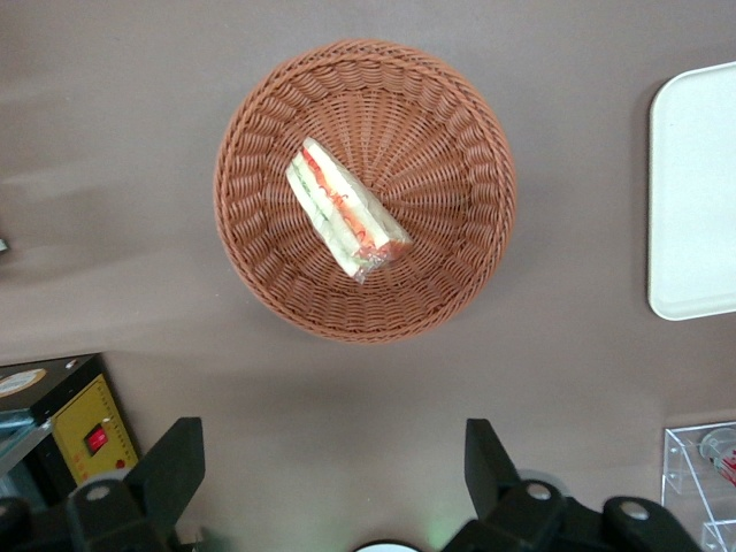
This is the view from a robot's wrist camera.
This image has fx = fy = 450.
how far in front of the tool tip is the basket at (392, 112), along the approach
Report lengths in millimetres. Digits only.
307
Is the basket leftwards compared to the claw? (Y/N)
N
